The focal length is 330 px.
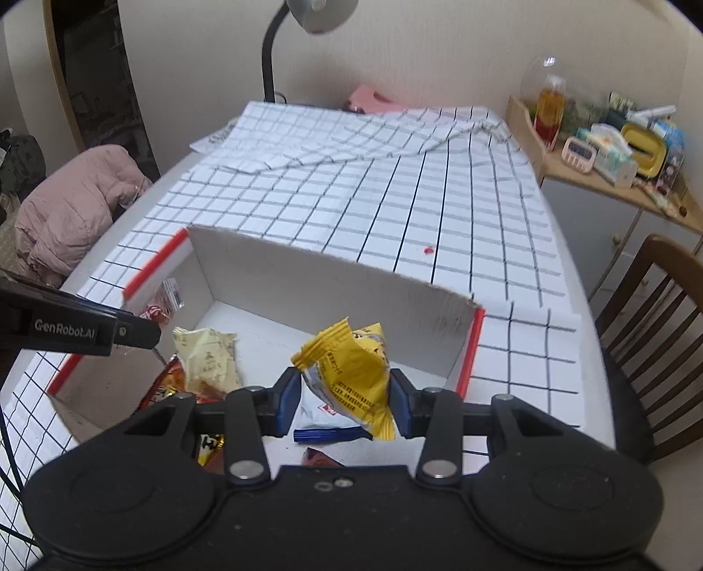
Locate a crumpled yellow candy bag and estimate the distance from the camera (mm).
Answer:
(351, 374), 128 mm

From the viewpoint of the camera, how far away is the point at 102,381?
223 millimetres

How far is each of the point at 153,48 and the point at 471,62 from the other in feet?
3.312

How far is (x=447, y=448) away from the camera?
6.4 cm

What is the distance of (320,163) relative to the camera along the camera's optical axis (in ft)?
1.904

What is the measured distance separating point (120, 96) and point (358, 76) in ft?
10.294

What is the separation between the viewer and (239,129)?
69.1 centimetres

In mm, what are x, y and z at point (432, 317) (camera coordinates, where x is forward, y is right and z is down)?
(247, 67, 14)

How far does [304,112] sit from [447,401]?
787 mm

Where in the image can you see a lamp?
[307,17]

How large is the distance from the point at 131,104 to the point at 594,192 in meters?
3.673

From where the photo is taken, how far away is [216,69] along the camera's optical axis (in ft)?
2.548

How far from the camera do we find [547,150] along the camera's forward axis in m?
0.587

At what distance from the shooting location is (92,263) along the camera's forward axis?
1.405 ft

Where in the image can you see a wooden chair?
[650, 333]

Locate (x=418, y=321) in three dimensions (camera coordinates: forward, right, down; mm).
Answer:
(257, 58, 18)

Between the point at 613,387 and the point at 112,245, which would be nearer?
the point at 112,245

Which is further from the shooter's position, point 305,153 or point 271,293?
point 305,153

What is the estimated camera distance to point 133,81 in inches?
31.88

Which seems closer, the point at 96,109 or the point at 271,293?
the point at 271,293
